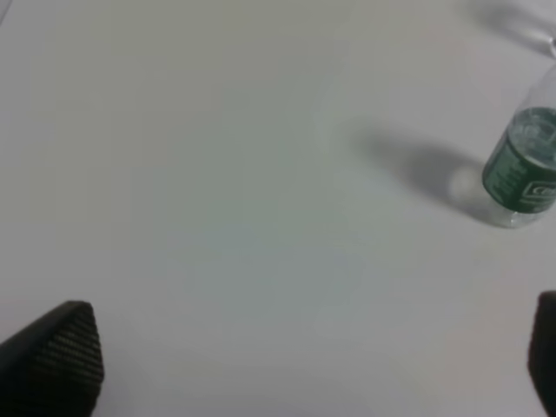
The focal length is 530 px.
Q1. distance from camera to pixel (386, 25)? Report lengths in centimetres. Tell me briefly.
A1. The range from the camera to pixel (386, 25) is 60.3 centimetres.

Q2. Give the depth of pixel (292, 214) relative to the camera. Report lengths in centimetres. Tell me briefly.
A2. The camera sees pixel (292, 214) at a depth of 42.2 centimetres.

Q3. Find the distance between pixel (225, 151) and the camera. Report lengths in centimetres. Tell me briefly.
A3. Pixel (225, 151) has a depth from the camera of 46.5 centimetres.

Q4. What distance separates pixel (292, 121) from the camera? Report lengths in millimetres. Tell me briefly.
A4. Pixel (292, 121) lies at roughly 493 millimetres from the camera.

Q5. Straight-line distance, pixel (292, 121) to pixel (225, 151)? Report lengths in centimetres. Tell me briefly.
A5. The segment joining pixel (292, 121) and pixel (225, 151) has a length of 7.3 centimetres.

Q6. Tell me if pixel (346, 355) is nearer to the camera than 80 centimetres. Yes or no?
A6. yes

